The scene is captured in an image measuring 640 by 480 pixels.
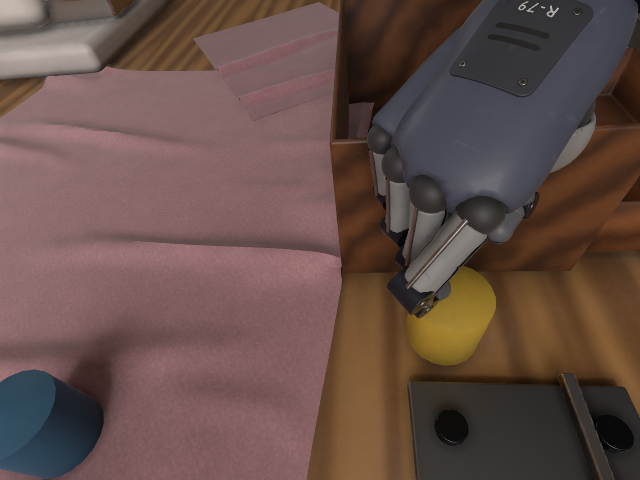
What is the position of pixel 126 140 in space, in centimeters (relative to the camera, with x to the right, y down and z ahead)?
(-25.1, -12.9, 46.6)

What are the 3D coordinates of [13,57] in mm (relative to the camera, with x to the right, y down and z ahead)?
(-528, -314, 619)

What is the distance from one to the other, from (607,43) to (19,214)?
20.30 inches

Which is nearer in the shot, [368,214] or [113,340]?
[368,214]

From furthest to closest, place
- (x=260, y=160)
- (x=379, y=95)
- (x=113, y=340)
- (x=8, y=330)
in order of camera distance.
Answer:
(x=379, y=95), (x=260, y=160), (x=8, y=330), (x=113, y=340)

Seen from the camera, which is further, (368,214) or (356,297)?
(356,297)

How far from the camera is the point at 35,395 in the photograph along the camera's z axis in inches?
8.06

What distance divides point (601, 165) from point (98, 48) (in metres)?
0.745

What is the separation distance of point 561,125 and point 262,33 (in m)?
0.683

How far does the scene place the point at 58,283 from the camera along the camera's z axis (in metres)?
0.328

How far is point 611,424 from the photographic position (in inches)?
7.84

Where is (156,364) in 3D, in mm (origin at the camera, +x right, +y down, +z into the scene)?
(-120, 91, 263)

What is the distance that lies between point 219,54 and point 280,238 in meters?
0.467

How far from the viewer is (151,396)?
251 millimetres

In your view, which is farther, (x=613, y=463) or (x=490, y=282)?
(x=490, y=282)

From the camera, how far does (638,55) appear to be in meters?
0.374

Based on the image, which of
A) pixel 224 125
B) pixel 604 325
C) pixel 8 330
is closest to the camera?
pixel 604 325

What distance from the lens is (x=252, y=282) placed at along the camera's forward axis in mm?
304

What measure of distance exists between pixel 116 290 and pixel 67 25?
25.42 inches

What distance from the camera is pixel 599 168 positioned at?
0.679 feet

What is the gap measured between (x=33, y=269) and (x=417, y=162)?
37.5cm

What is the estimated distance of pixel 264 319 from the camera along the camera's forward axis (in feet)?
0.924

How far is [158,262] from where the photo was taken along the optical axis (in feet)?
1.081
